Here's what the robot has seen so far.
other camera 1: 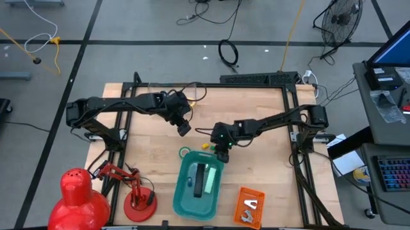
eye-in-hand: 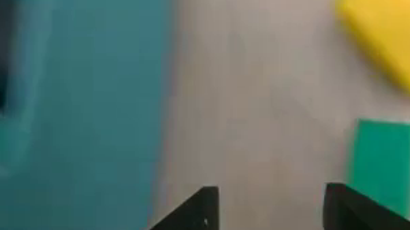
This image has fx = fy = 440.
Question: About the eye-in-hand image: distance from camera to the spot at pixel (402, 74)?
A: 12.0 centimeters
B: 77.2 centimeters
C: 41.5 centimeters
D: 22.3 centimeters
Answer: A: 12.0 centimeters

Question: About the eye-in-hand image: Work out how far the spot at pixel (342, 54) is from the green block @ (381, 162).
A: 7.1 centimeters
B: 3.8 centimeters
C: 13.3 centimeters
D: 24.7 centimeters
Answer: B: 3.8 centimeters

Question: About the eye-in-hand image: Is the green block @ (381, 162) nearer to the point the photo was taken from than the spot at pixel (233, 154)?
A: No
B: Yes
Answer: B: Yes

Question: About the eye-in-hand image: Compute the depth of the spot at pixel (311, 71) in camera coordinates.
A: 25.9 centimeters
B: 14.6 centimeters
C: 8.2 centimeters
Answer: B: 14.6 centimeters

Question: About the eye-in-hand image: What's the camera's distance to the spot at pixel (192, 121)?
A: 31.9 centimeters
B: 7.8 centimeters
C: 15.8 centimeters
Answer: C: 15.8 centimeters

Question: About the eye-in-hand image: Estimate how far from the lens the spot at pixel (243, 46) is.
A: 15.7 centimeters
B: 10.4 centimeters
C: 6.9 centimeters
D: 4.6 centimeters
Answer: A: 15.7 centimeters

